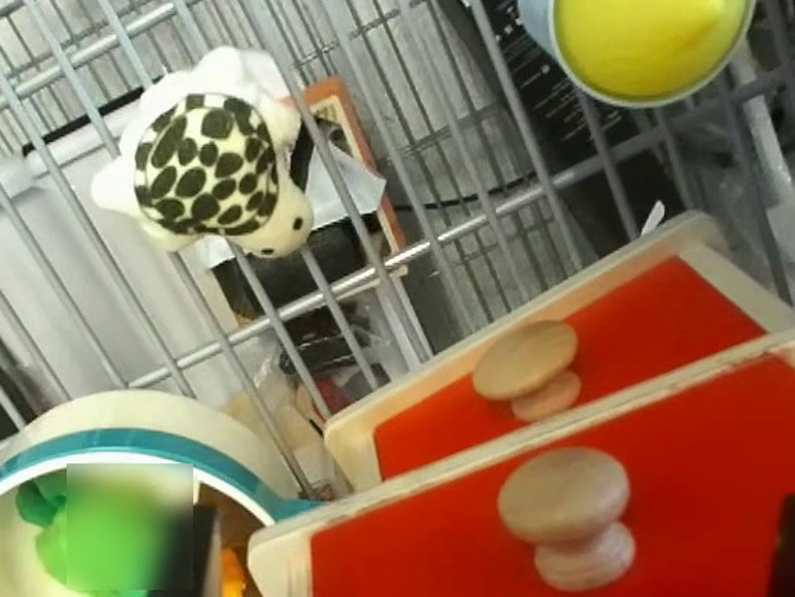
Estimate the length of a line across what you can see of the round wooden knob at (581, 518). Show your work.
Actual size ≈ 2.1 cm
Edges: (505, 526), (623, 515)
Apparent size = √((623 - 505)² + (526 - 515)²) = 119 px
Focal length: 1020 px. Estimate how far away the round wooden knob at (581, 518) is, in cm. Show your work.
Distance = focal length × actual size / apparent size = 1020 × 2.1 / 119 = 18.0 cm
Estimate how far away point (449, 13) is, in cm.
80.0
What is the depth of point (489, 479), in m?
0.233
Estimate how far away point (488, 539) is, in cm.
21.5
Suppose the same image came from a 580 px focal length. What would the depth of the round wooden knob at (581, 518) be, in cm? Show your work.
Distance = focal length × actual size / apparent size = 580 × 2.1 / 119 = 10.2 cm
